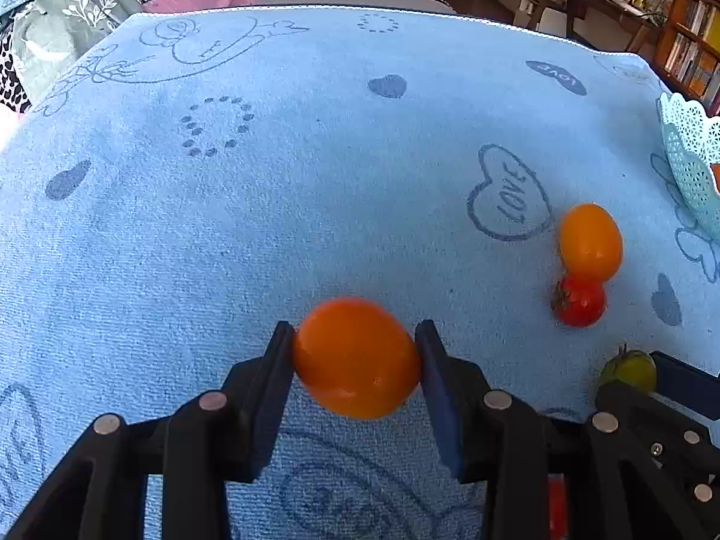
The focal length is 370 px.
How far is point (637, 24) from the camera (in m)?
1.144
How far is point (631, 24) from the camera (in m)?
1.159
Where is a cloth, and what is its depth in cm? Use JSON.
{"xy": [217, 174], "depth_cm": 19.3}
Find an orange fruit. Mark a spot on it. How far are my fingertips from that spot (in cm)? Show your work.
Where the fingertips would meet: pixel (354, 333), depth ≈ 13.1 cm
Orange fruit: pixel (354, 355), depth ≈ 10.1 cm
Ahead = object depth - fingertip depth = 10.1 - 13.1 = -3.0 cm
Right of the fingertips ≈ 0.0 cm
Down from the fingertips ≈ -0.1 cm
Straight-line distance = √(ahead² + right² + down²) = √((-3.0)² + 0.0² + (-0.1)²) = 3.0 cm
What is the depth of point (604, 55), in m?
0.429
